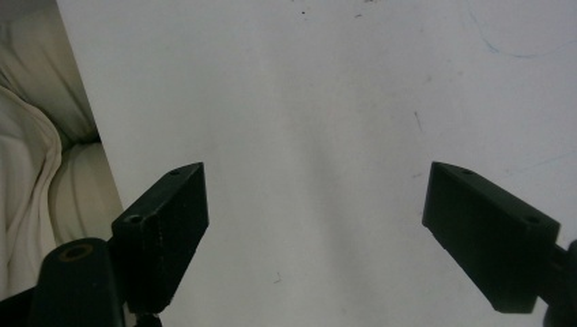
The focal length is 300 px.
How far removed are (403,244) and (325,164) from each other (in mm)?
81

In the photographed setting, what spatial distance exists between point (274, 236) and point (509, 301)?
0.544ft

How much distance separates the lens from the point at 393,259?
214 millimetres

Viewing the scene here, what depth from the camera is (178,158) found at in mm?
228

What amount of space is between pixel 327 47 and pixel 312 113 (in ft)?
0.17

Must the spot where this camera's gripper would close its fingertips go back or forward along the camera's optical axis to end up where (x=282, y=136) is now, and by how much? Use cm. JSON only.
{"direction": "forward", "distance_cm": 10.9}

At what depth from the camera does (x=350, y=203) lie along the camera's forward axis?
0.22 meters

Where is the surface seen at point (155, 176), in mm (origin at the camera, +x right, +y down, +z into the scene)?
(-102, 9, 229)

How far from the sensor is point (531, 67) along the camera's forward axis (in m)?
0.21

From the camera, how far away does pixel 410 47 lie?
0.699 ft

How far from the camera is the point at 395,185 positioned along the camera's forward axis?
0.702 ft

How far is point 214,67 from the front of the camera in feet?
0.74

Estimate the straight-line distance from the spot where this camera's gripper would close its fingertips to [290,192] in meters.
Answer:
0.11

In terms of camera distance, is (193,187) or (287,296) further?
(287,296)

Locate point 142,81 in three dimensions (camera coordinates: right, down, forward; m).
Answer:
(-0.114, -0.066, 0.231)

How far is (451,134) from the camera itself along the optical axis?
0.21 metres

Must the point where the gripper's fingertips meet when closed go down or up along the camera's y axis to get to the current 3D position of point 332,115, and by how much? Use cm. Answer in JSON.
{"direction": "up", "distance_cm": 4.4}

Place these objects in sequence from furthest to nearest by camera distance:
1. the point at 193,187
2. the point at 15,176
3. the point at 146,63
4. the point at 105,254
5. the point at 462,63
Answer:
the point at 15,176
the point at 146,63
the point at 462,63
the point at 193,187
the point at 105,254

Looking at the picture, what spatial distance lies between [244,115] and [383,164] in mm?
109

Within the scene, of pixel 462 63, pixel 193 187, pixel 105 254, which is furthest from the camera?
pixel 462 63

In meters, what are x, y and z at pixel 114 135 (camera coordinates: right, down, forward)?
(-0.137, -0.023, 0.233)

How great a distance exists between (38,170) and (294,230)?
346mm

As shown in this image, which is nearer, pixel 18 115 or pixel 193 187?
pixel 193 187

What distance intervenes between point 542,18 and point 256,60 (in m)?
0.20

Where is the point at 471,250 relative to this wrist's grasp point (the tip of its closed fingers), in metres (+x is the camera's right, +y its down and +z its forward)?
(0.042, 0.015, -0.032)

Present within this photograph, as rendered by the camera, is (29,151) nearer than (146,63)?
No

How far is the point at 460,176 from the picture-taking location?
8.7cm
